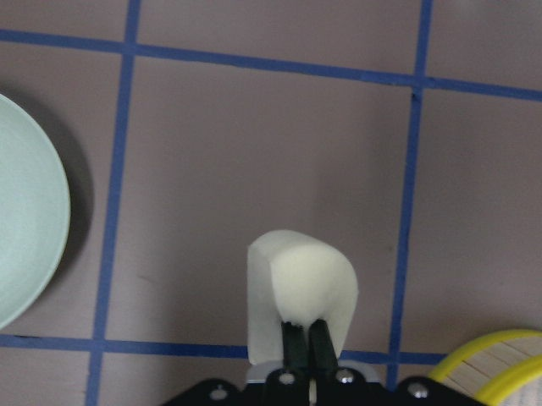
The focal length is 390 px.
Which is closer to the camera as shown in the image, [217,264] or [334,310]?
[334,310]

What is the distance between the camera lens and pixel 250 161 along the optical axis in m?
0.32

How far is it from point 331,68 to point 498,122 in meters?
0.16

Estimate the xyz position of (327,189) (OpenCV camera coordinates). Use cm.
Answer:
(4.4, -1.1, 33.0)

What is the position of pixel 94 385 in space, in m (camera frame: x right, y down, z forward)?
(-0.142, 0.144, 0.307)

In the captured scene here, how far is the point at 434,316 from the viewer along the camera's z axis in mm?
336

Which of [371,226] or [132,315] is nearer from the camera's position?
[132,315]

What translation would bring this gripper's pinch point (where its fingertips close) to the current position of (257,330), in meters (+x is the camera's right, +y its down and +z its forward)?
(-0.020, -0.001, 0.014)

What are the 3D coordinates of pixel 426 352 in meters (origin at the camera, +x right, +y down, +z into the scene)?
(0.130, 0.128, 0.334)

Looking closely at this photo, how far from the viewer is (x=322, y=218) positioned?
32.9cm

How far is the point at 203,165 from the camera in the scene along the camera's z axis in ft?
1.05

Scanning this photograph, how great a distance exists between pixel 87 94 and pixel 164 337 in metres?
0.20

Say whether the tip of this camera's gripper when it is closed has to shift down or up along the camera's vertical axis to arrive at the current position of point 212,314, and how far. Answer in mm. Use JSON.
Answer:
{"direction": "down", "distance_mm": 33}

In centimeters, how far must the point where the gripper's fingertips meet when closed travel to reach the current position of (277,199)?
17.6

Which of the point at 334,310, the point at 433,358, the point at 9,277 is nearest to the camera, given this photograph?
the point at 334,310

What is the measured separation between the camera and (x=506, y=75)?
0.35m

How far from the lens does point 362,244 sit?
332 millimetres

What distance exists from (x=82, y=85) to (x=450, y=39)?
0.31 meters

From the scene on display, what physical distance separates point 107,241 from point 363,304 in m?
0.22

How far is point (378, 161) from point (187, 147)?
0.16m

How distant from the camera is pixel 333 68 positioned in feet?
1.09

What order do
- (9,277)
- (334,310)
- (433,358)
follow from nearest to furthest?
(334,310) → (9,277) → (433,358)

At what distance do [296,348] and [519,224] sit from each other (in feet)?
0.98

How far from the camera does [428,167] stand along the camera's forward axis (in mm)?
339

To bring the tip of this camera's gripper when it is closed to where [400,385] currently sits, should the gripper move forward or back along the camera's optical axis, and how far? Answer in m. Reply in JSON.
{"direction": "back", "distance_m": 0.052}

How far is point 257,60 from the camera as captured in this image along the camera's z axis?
1.072 ft
